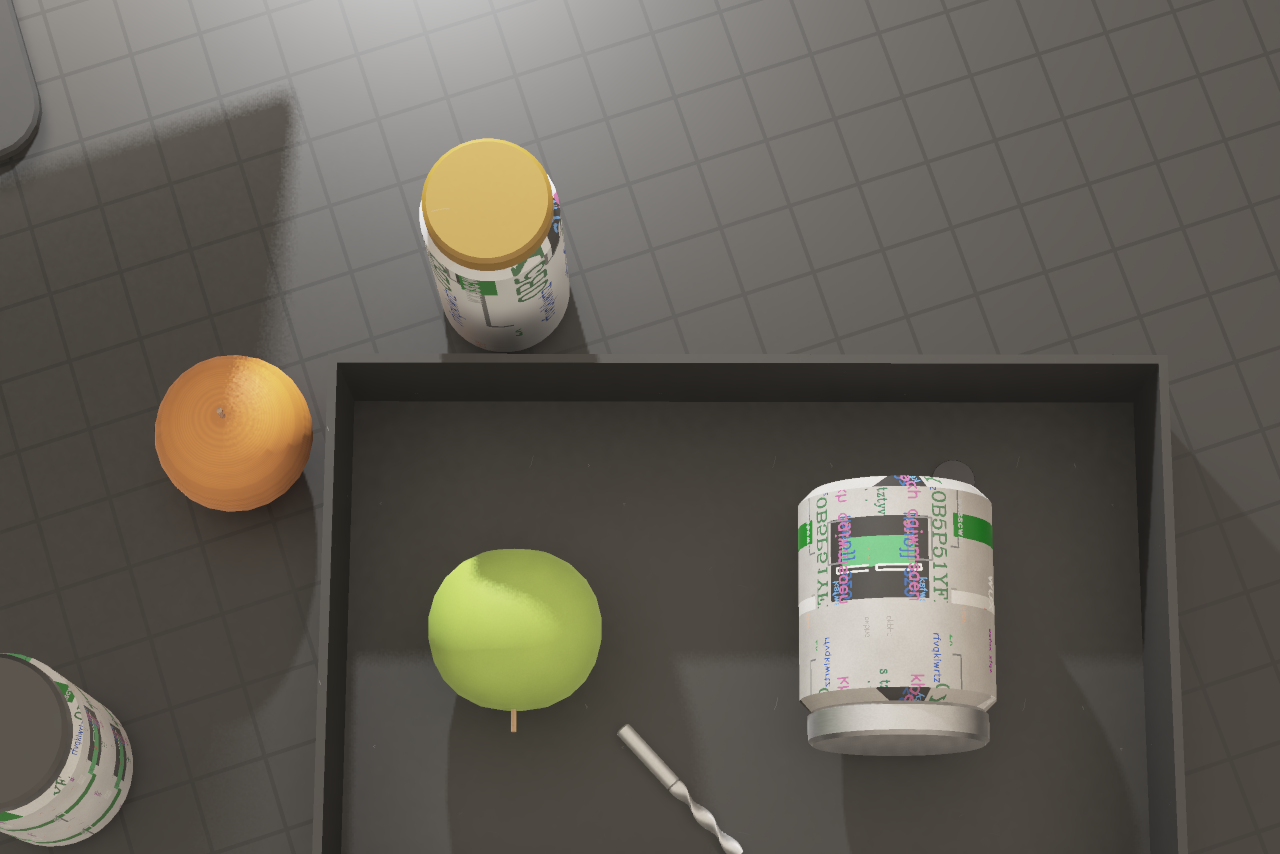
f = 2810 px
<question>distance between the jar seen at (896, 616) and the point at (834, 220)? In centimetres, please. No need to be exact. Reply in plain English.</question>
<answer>Straight-line distance, the jar seen at (896, 616) to the point at (834, 220): 23 centimeters.</answer>
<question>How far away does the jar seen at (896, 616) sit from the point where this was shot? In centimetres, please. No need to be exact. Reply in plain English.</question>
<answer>In camera coordinates, the jar seen at (896, 616) has a depth of 123 centimeters.</answer>
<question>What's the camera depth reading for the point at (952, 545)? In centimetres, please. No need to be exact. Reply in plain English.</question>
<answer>The distance from the camera to the point at (952, 545) is 124 centimeters.</answer>
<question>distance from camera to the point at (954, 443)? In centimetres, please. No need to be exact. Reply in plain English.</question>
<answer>The point at (954, 443) sits 134 centimeters from the camera.</answer>
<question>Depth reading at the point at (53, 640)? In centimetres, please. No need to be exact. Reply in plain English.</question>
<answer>From the look of it, the point at (53, 640) is 132 centimeters from the camera.</answer>
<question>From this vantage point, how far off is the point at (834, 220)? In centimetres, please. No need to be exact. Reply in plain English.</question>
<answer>In this image, the depth of the point at (834, 220) is roughly 137 centimeters.</answer>
